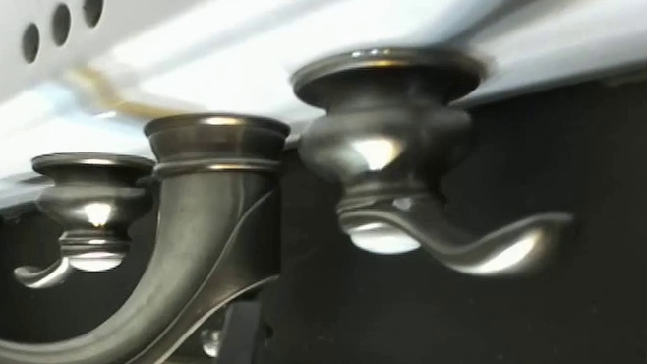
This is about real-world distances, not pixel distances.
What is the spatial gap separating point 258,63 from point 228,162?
69 millimetres

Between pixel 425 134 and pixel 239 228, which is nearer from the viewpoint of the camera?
pixel 425 134

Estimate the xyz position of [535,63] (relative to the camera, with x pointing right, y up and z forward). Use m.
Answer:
(0.067, 0.037, 0.230)

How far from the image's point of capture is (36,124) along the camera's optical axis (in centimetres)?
30.0

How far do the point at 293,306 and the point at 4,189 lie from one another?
0.748ft

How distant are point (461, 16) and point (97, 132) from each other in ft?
0.592

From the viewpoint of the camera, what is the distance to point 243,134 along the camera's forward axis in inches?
11.33

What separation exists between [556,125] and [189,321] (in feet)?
0.505

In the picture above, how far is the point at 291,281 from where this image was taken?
0.343 m

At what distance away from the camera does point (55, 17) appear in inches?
10.15

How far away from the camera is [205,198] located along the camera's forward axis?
28.5cm

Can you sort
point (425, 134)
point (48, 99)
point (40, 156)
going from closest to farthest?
point (425, 134), point (48, 99), point (40, 156)

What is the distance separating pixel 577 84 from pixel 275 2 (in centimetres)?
12.3

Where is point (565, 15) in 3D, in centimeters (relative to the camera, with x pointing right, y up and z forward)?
(6.3, 4.3, 19.1)

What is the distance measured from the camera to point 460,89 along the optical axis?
23.4cm

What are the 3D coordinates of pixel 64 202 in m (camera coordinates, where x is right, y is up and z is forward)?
(-0.129, -0.010, 0.361)

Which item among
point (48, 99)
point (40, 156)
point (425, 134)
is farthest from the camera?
point (40, 156)

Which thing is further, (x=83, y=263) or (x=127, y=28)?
(x=83, y=263)

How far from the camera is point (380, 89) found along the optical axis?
0.723ft

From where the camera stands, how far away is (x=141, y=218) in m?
0.379

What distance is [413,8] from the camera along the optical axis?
0.185 metres

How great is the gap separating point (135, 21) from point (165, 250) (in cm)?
9.7

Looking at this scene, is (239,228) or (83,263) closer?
(239,228)
